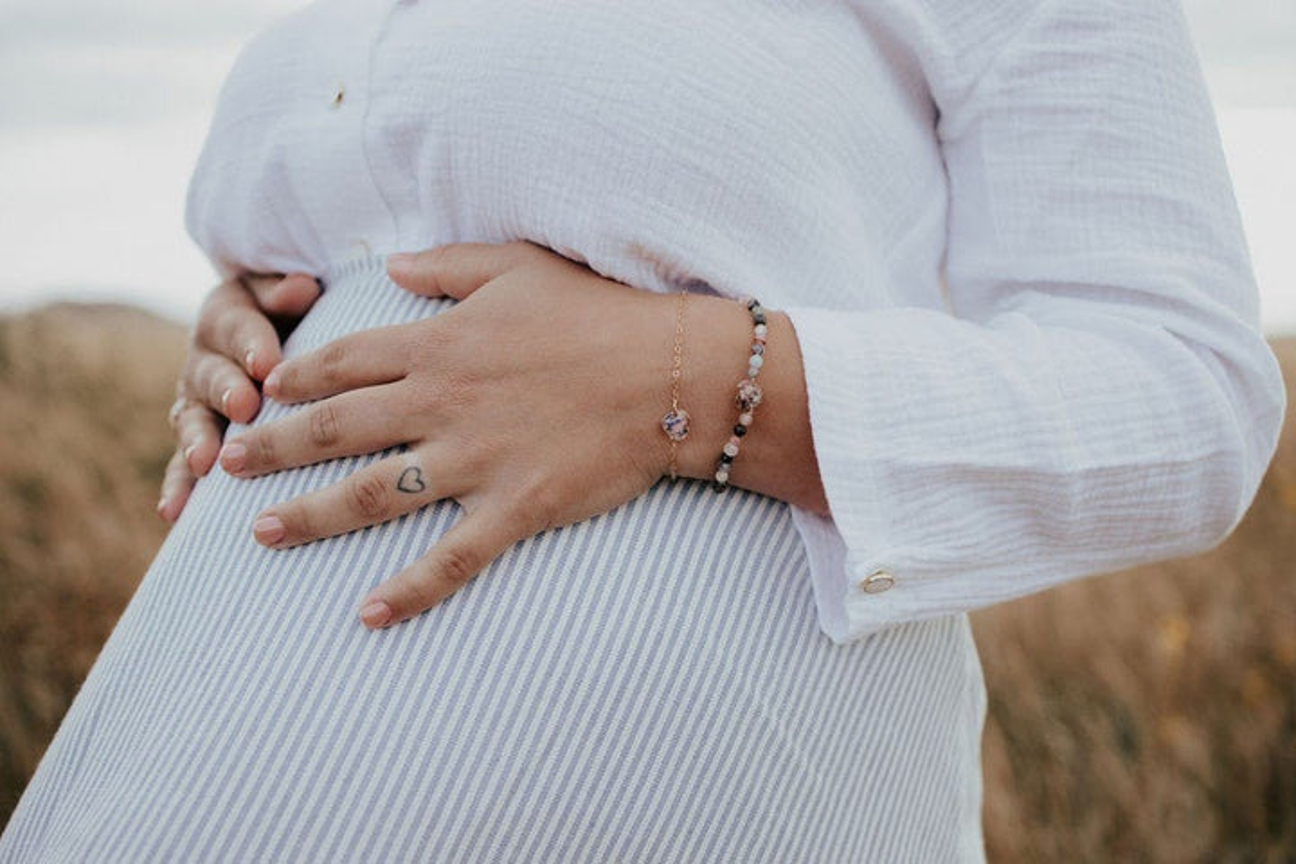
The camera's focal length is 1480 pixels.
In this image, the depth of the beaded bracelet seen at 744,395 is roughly 20.3 in.
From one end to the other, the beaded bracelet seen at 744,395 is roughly 2.6 in.
